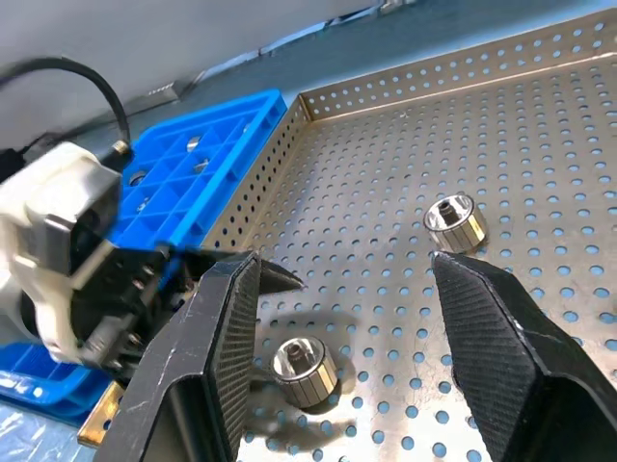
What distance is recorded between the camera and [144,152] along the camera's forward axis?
52.5 centimetres

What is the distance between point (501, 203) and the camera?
0.272 m

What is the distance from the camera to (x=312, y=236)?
328mm

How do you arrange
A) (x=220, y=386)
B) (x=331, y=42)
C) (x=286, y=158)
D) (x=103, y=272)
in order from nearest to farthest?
(x=220, y=386) → (x=103, y=272) → (x=286, y=158) → (x=331, y=42)

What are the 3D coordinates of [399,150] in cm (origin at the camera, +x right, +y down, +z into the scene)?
(9.2, -7.9, 36.8)

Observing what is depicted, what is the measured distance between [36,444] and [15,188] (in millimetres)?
224

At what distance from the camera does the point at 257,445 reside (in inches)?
8.50

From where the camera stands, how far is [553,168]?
0.273m

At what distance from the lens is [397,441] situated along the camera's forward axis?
0.190 metres

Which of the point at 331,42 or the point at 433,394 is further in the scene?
the point at 331,42

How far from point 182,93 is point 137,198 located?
0.478 m

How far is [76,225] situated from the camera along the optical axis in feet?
0.489

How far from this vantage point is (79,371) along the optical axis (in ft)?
0.724

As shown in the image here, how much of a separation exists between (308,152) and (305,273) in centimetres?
18.4

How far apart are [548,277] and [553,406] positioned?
18.8 cm

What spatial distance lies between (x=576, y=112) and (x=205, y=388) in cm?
35.9

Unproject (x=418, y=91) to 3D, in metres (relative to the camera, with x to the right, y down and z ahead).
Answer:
(0.124, -0.153, 0.413)

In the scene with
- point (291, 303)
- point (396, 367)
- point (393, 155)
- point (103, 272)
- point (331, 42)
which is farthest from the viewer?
point (331, 42)

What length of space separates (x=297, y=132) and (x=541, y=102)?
252 millimetres

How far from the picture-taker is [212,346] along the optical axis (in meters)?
0.065

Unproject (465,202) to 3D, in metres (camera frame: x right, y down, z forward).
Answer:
(0.103, -0.019, 0.245)

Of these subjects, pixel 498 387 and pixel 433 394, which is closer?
pixel 498 387

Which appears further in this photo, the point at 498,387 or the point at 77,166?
the point at 77,166
